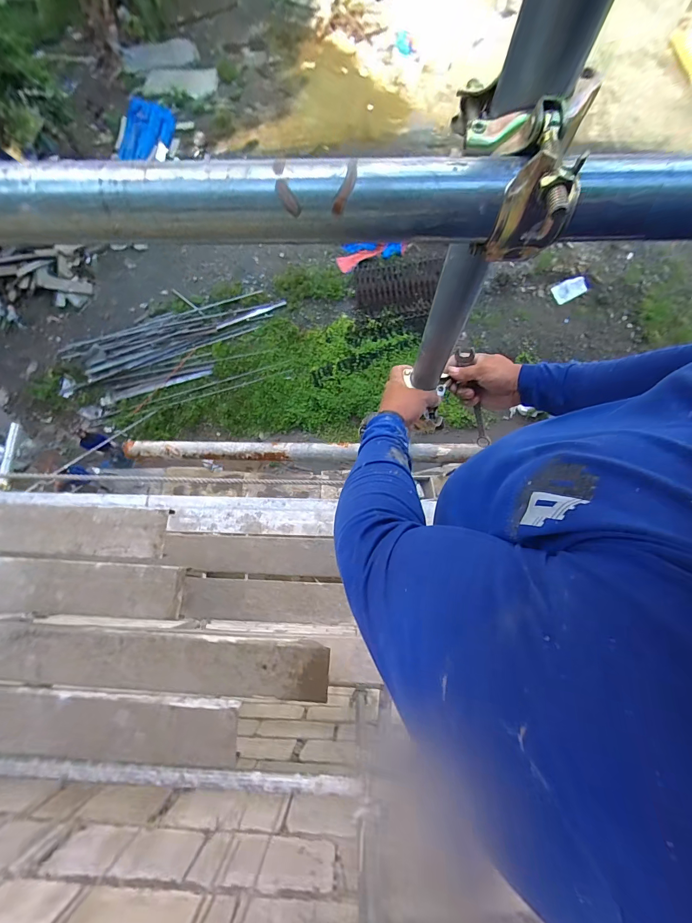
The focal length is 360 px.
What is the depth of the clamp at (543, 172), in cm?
24.4
